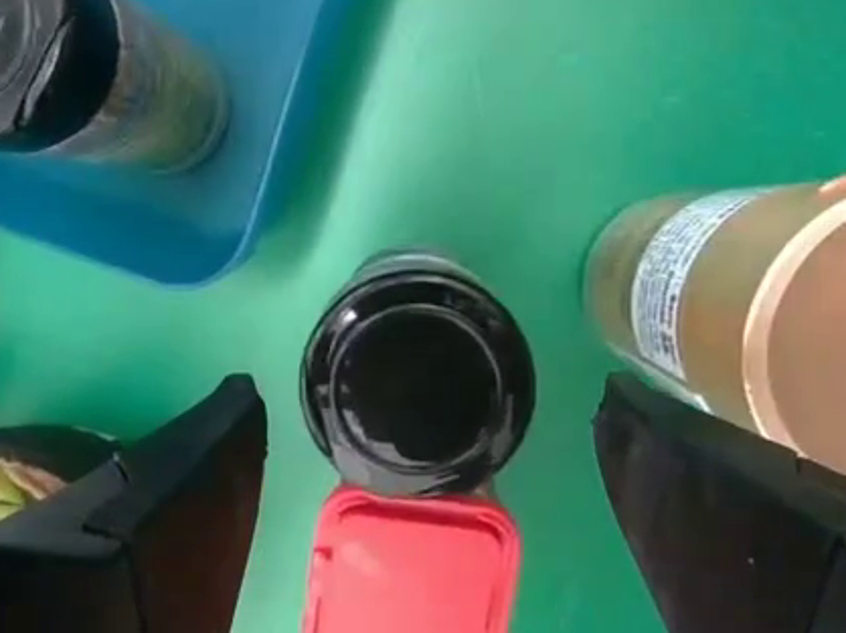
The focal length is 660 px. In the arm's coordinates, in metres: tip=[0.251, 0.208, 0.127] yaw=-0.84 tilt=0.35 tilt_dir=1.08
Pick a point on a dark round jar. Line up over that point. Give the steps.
Dark round jar: pixel (419, 375)
Spot straight below the gripper: (431, 397)
Offset right in the image ≈ -0.002 m
Offset up in the image ≈ 0.003 m
Image right, in the arm's axes = (cos(yaw), sin(yaw)) = (cos(-0.84), sin(-0.84)) = (0.667, -0.745)
Image up, in the arm's axes = (-sin(yaw), cos(yaw)) = (0.745, 0.667)
Move = offset right * image right + offset up * image up = -0.002 * (0.667, -0.745) + 0.003 * (0.745, 0.667) = (0.001, 0.003) m
Goal = tip + move = (0.251, 0.208) + (0.001, 0.003) = (0.252, 0.211) m
Length of the move = sqrt(0.001^2 + 0.003^2) = 0.003 m
Lined up already (within 0.02 m)? 0.003 < 0.02, so yes
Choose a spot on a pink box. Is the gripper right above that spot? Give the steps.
Pink box: pixel (409, 571)
Spot straight below the gripper: (431, 397)
Offset right in the image ≈ -0.006 m
Offset up in the image ≈ -0.046 m
Image right, in the arm's axes = (cos(yaw), sin(yaw)) = (cos(-0.84), sin(-0.84)) = (0.667, -0.745)
Image up, in the arm's axes = (-sin(yaw), cos(yaw)) = (0.745, 0.667)
Move = offset right * image right + offset up * image up = -0.006 * (0.667, -0.745) + (-0.046) * (0.745, 0.667) = (-0.038, -0.026) m
Goal = tip + move = (0.251, 0.208) + (-0.038, -0.026) = (0.213, 0.182) m
Length of the move = sqrt((-0.038)^2 + (-0.026)^2) = 0.046 m
Lined up (within 0.02 m)? 0.046 >= 0.02, so no
